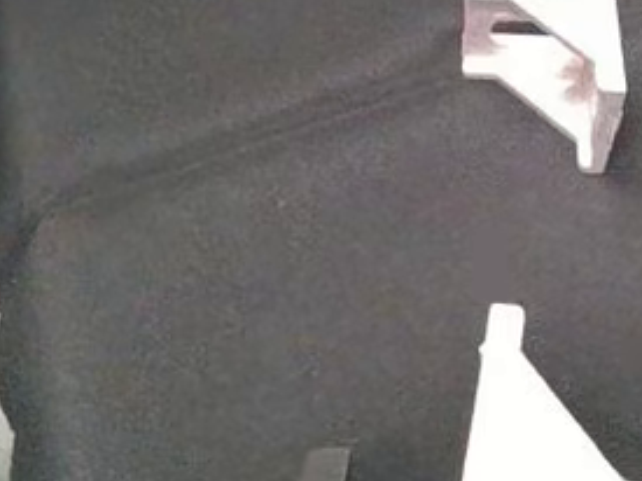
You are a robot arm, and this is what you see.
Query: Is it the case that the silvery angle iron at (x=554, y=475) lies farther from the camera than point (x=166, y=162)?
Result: no
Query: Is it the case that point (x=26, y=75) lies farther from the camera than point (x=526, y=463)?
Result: yes
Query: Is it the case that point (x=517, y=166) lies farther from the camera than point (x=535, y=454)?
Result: yes
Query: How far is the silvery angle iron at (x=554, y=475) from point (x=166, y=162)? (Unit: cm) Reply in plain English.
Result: They're about 13.8 cm apart.
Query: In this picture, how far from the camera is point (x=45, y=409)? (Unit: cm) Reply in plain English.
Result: Close to 22.9 cm.
